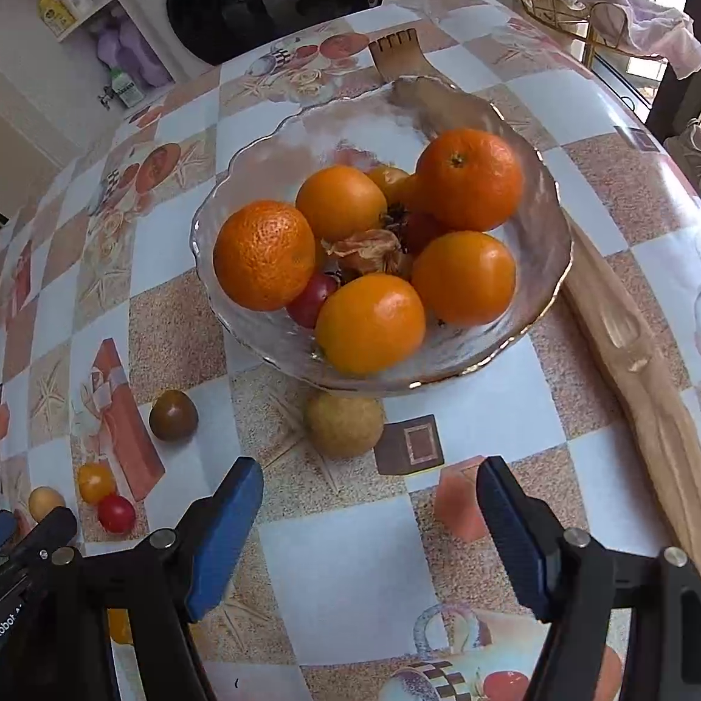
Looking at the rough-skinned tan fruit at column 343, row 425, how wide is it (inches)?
1.0 in.
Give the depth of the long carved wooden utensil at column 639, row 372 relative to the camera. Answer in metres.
0.115 m.
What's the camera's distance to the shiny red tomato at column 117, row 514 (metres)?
0.138 m.
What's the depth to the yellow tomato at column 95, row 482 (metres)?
0.142 m.
